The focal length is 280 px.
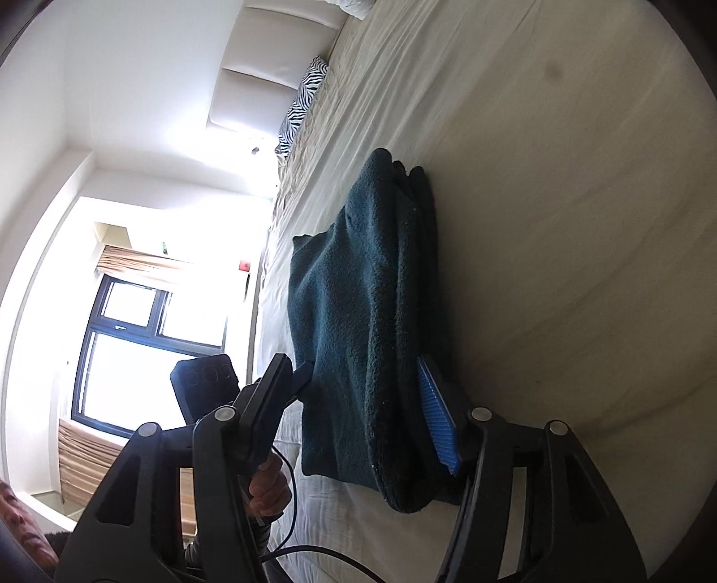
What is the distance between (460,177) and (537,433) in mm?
178

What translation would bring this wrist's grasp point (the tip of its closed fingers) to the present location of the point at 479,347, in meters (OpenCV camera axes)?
(0.072, -0.004, 0.018)

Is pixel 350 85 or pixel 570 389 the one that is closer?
pixel 570 389

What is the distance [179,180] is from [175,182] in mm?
43

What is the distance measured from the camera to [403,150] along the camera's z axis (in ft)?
0.858

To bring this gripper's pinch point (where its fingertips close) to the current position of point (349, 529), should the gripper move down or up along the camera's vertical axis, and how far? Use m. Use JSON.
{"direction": "down", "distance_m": 0.220}

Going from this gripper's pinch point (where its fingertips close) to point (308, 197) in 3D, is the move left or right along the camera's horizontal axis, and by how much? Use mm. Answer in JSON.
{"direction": "left", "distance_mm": 115}

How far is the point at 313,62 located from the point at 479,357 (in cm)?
163.8

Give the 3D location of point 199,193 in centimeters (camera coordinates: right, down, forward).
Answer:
(-150.5, -95.8, 227.7)

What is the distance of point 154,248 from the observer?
2559 mm

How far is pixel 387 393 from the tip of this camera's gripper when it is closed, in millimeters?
32

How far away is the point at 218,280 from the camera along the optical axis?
9.763 feet

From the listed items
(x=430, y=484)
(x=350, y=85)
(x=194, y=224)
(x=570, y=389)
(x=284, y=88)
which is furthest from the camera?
(x=194, y=224)

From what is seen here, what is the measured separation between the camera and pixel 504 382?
12.6 centimetres

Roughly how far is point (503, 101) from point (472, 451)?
0.206m

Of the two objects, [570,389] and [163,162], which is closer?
[570,389]

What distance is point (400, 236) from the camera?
183mm

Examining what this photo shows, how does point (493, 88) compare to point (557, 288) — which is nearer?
point (557, 288)

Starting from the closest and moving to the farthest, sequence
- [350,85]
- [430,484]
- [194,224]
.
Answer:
[430,484] → [350,85] → [194,224]

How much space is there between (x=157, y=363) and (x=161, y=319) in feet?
1.669

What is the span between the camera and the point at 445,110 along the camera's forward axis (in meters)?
0.199

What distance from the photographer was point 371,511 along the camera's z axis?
0.197 metres

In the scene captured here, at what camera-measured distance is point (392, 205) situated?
0.660ft

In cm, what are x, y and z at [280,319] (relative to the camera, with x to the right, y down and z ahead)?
(-17.4, 6.6, 64.3)

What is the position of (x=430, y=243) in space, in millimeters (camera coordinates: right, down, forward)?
(56, -35, 196)

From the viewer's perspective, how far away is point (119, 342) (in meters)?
2.252

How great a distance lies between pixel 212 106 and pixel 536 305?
2.110m
